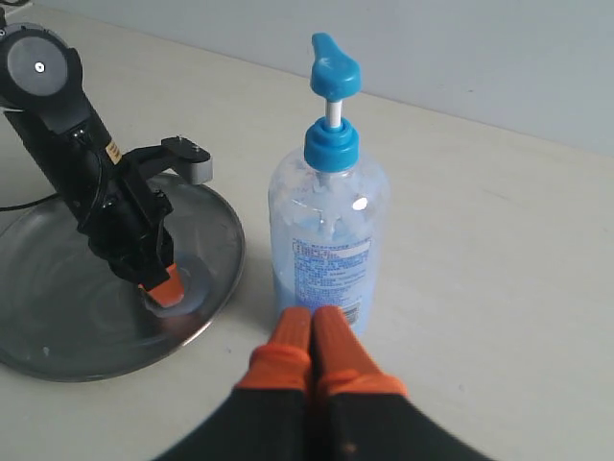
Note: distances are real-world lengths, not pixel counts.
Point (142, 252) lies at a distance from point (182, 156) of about 8.6 centimetres.
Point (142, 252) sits 39.1 centimetres from the camera.
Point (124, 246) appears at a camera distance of 38.3 centimetres.
